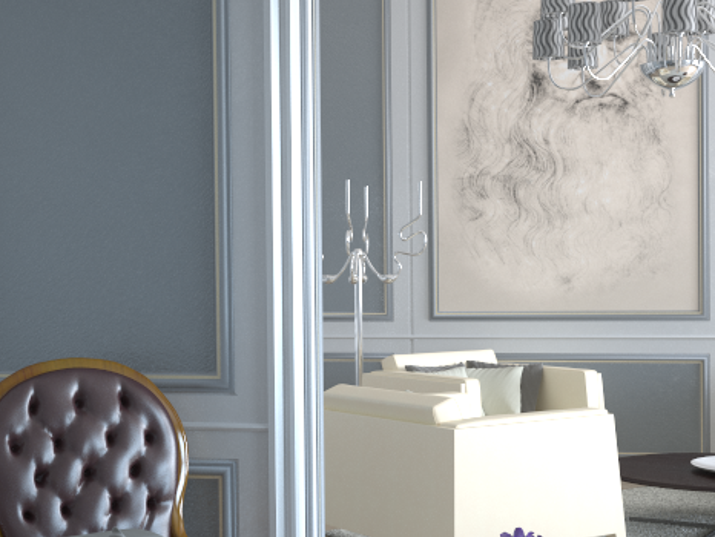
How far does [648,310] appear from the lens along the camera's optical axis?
6505mm

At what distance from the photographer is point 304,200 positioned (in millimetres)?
3129

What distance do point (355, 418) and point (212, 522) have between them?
136 centimetres

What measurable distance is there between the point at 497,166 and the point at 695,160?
90 centimetres

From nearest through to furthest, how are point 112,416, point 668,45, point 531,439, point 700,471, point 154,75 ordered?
point 112,416 < point 154,75 < point 531,439 < point 700,471 < point 668,45

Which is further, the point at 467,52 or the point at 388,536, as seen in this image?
the point at 467,52

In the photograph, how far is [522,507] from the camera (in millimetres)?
4139

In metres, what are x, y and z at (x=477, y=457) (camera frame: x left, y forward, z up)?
(-0.35, 4.05, -0.56)

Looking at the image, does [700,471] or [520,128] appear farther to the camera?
[520,128]

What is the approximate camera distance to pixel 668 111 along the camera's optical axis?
256 inches

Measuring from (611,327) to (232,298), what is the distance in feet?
12.4

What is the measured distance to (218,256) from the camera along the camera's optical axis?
10.1 feet

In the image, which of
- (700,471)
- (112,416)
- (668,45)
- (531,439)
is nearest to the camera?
(112,416)

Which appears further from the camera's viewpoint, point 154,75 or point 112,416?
point 154,75

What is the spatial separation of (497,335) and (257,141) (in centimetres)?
371

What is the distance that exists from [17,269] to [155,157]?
426mm

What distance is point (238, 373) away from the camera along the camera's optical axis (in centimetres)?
307

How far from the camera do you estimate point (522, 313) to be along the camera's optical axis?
659 cm

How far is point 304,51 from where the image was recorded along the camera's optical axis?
3.13m

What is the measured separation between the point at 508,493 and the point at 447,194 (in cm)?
273

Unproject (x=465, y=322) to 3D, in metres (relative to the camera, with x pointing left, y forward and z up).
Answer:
(-0.52, 6.63, -0.26)

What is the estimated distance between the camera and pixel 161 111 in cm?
309

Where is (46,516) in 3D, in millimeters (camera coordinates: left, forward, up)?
(641, 2762, -512)
